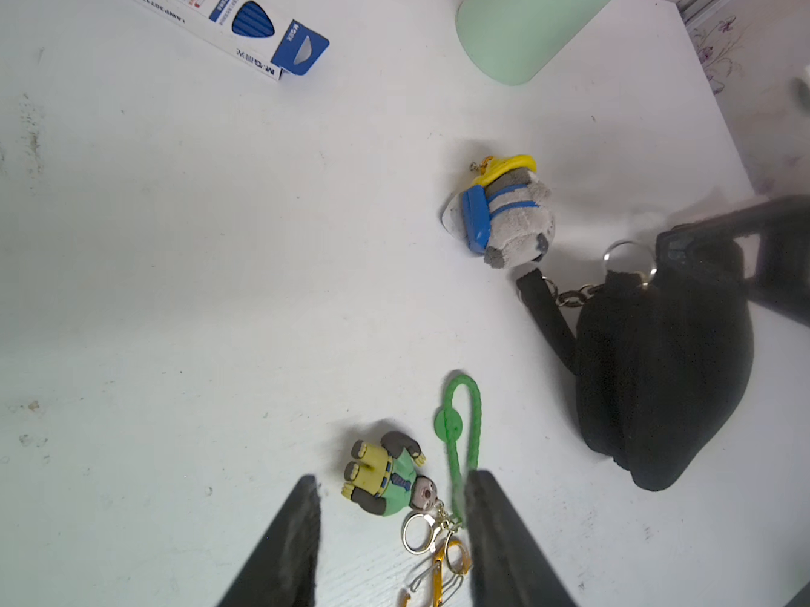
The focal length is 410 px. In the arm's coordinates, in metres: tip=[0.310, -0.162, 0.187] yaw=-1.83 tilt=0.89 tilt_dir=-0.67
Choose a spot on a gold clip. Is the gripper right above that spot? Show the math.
Gold clip: at (437, 569)
Spot straight below the gripper: (271, 439)
Offset right in the image ~ 0.108 m
Offset up in the image ~ -0.076 m
Image right, in the arm's axes = (cos(yaw), sin(yaw)) = (cos(-1.83), sin(-1.83)) = (-0.256, -0.967)
Image up, in the arm's axes = (-sin(yaw), cos(yaw)) = (0.967, -0.256)
Move = offset right * image right + offset up * image up = 0.108 * (-0.256, -0.967) + (-0.076) * (0.967, -0.256) = (-0.101, -0.085) m
Goal = tip + move = (0.310, -0.162) + (-0.101, -0.085) = (0.209, -0.247) m
Distance to move = sqrt((-0.101)**2 + (-0.085)**2) = 0.132 m
Lined up (within 0.02 m)? 0.132 >= 0.02, so no
